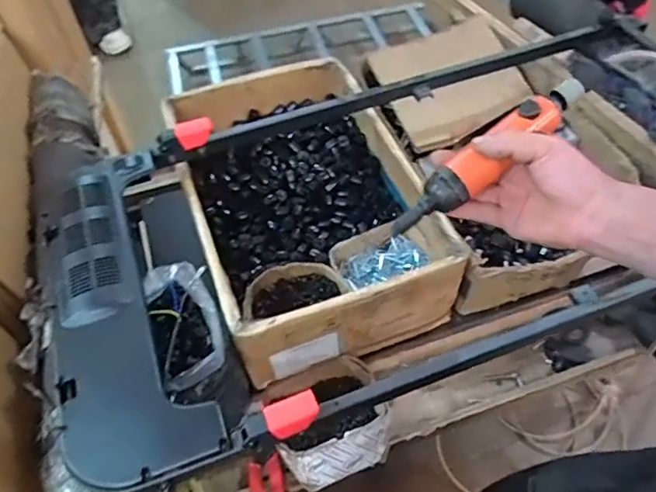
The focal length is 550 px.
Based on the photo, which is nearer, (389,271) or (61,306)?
(61,306)

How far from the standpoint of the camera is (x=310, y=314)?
28.73 inches

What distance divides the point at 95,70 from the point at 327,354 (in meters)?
1.009

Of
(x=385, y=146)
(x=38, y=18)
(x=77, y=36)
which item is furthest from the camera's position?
(x=77, y=36)

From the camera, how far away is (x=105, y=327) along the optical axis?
667 mm

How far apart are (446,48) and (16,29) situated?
2.760ft

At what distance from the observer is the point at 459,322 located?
91.1 centimetres

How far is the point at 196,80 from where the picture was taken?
8.758ft

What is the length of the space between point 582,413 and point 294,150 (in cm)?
103.3

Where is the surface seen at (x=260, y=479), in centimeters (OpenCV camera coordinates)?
(-9.3, 32.1, 75.2)

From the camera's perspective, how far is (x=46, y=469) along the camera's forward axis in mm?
620

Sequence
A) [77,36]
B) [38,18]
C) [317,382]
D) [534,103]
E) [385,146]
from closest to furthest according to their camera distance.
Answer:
[534,103] < [317,382] < [385,146] < [38,18] < [77,36]

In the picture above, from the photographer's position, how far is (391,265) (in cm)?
91.8

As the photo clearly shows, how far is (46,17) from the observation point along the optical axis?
1.119 meters

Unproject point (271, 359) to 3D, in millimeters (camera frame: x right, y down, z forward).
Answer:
(-80, 160, 773)

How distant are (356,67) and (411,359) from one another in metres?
0.597

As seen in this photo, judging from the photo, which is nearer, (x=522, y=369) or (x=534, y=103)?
(x=534, y=103)

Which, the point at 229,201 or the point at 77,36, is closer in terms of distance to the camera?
the point at 229,201

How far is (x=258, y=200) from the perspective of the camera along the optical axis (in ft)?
3.293

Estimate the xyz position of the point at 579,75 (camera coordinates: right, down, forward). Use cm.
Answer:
(48.1, -32.6, 104.7)

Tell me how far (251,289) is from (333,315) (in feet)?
0.572

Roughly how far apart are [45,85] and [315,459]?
83.2cm

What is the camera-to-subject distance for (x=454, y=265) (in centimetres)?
74.7
